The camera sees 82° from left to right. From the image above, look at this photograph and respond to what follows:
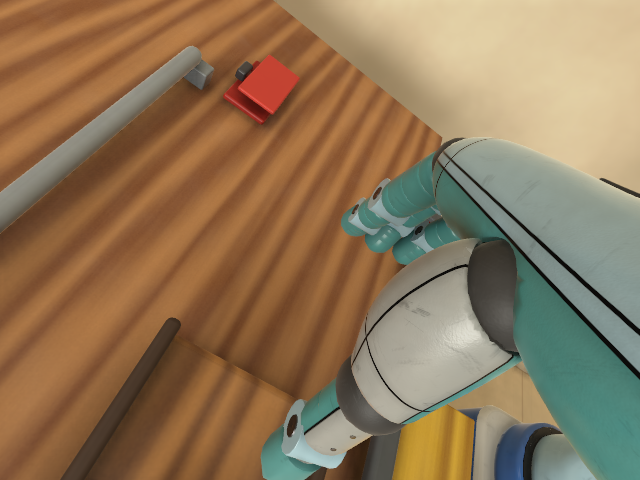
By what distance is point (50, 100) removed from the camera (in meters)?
0.327

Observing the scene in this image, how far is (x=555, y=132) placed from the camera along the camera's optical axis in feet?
2.845

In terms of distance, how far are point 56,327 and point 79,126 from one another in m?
0.181

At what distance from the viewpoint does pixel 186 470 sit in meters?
0.227

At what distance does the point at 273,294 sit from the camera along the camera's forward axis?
354 mm

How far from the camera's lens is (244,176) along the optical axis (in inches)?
15.61

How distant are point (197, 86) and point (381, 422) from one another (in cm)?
41.1

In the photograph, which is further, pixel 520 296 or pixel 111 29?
pixel 111 29

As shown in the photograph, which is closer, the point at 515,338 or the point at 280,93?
the point at 515,338

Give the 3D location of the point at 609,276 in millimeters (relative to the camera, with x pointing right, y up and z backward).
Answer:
(48, -6, -60)

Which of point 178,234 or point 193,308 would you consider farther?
point 178,234

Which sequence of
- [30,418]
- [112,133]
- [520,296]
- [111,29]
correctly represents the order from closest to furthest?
[520,296], [30,418], [112,133], [111,29]

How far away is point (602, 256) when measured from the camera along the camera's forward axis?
6.3 centimetres

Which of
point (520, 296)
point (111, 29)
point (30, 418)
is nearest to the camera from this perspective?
point (520, 296)

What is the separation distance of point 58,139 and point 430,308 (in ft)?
1.165

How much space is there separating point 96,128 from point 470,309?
0.321 meters

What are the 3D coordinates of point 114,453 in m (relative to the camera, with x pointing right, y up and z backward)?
(-0.119, -0.124, -0.213)

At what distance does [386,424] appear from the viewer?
0.109 meters

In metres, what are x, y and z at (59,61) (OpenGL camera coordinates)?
(-0.246, 0.169, -0.347)

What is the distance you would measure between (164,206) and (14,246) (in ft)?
0.367

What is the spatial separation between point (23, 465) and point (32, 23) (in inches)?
14.86

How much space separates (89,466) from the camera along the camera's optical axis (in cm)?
18.5

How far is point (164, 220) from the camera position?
0.332 meters
